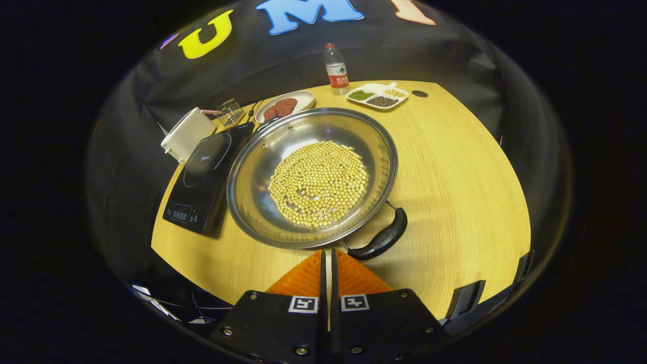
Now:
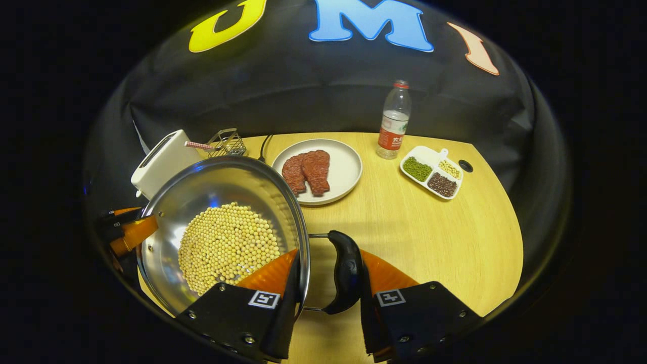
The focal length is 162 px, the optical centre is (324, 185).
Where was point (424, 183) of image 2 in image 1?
[364, 101]
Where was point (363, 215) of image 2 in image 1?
hidden
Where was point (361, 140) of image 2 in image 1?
[324, 88]
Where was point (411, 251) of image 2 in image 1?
hidden
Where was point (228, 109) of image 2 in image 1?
[229, 88]
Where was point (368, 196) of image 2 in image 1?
hidden
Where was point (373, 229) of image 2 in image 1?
hidden
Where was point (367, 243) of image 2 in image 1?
hidden
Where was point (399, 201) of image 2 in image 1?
hidden
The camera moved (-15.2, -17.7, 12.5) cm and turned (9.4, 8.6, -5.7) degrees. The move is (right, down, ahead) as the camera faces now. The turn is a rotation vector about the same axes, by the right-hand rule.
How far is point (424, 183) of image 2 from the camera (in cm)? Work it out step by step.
Same point in image 1: (364, 101)
Lens distortion: too large to triangulate
Estimated depth: about 31.1 cm
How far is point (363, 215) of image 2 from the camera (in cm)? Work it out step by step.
Same point in image 1: hidden, so can't triangulate
Estimated depth: about 29.9 cm
